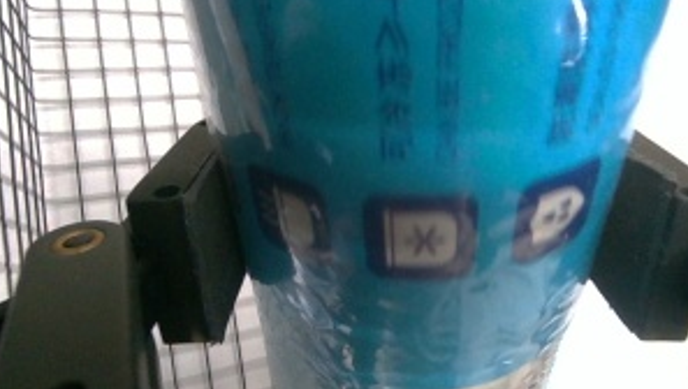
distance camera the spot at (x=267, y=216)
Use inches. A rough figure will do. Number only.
3
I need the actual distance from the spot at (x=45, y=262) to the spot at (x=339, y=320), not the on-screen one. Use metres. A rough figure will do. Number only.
0.04
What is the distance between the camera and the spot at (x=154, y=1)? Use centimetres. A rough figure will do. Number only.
23
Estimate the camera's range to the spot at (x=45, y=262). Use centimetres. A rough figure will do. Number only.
8
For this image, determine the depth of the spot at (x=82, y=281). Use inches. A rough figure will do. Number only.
3
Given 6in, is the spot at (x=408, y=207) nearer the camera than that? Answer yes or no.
Yes.
